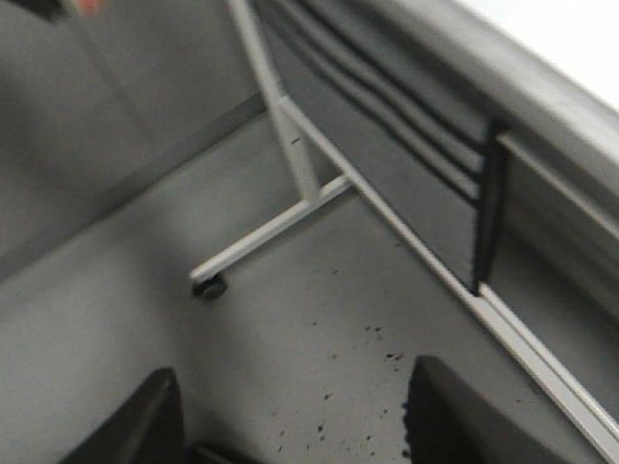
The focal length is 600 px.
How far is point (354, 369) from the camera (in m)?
1.064
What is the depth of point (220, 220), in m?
1.277
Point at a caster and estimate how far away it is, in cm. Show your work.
Location: (209, 290)
Edges: (193, 296), (225, 283)
Size in pixels = sqrt((225 - 193)^2 + (296 - 283)^2) = 35 px
Actual size ≈ 6.9 cm
Distance from the camera = focal length * actual size / size in pixels = 600 * 6.9 / 35 = 118.3 cm
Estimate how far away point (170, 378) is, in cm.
11.1
